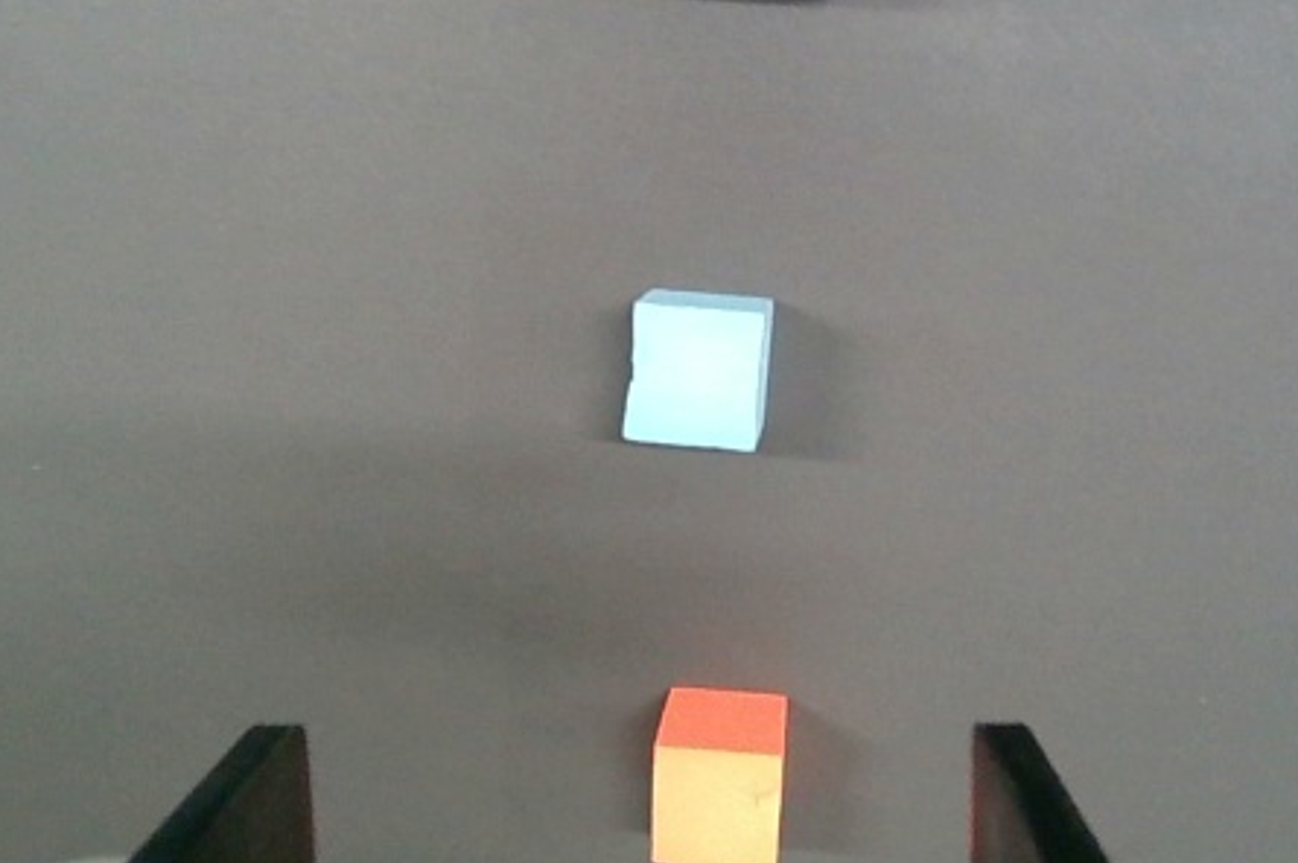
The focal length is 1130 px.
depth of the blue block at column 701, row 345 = 48.7 centimetres.
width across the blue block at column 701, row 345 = 5.7 centimetres.
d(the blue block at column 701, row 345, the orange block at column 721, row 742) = 19.3 centimetres.
